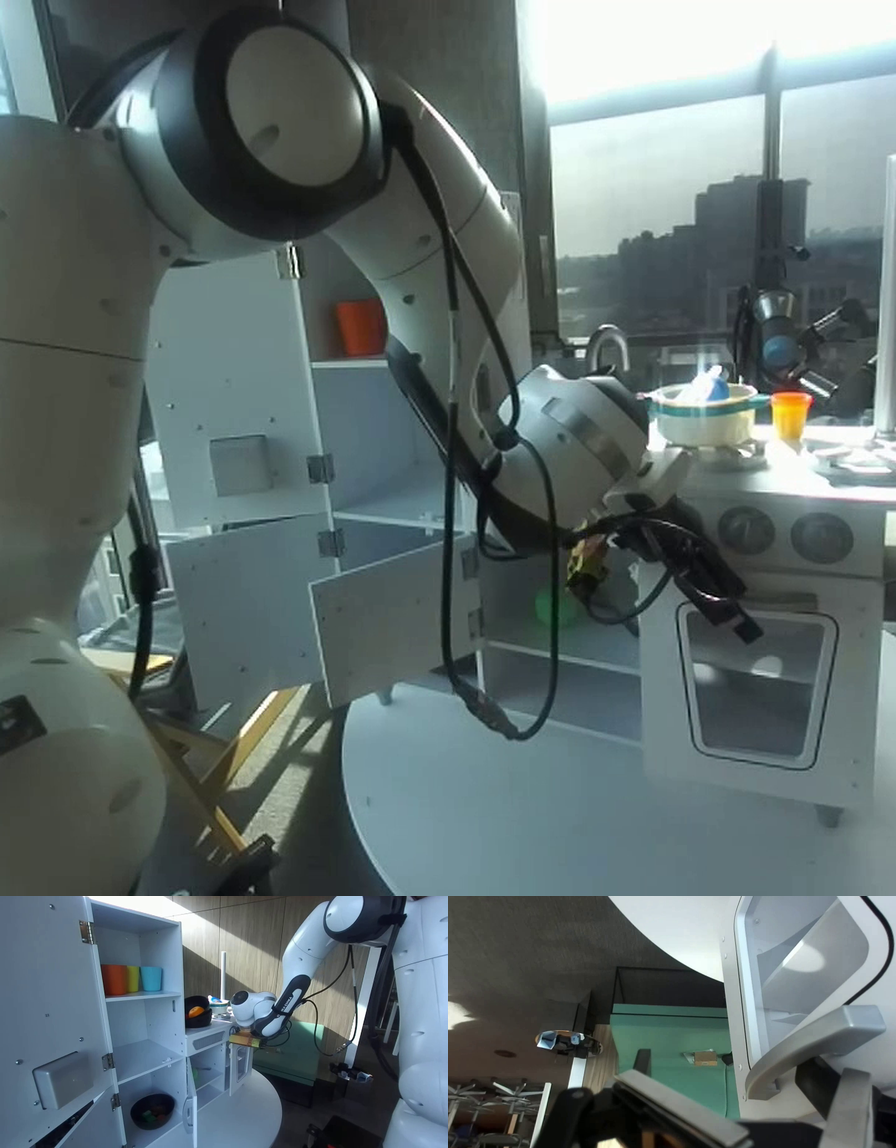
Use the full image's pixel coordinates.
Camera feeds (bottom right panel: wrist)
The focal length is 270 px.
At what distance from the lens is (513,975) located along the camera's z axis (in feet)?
5.870

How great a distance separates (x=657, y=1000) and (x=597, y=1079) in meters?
0.772

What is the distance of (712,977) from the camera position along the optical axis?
1.974ft

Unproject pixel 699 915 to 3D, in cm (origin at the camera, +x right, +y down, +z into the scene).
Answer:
(4.7, -18.3, 46.4)

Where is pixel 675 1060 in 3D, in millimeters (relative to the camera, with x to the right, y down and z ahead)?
(22, 277, 1907)

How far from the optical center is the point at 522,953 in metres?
1.611

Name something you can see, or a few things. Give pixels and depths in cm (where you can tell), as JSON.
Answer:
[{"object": "grey handle", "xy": [808, 1045]}, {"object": "green sofa", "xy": [672, 1038], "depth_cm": 160.7}]

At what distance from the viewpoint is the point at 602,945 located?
153.2cm

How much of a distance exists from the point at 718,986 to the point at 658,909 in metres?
1.450

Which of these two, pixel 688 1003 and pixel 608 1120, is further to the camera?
pixel 688 1003

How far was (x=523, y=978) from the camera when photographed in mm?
1817

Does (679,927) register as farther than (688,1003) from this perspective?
No

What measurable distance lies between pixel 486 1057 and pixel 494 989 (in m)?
1.551

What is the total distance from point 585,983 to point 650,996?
0.463 m

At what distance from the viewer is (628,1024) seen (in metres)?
1.493

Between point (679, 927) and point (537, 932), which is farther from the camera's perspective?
point (537, 932)

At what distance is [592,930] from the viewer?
1.436 meters

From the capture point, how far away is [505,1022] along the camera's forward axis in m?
2.370
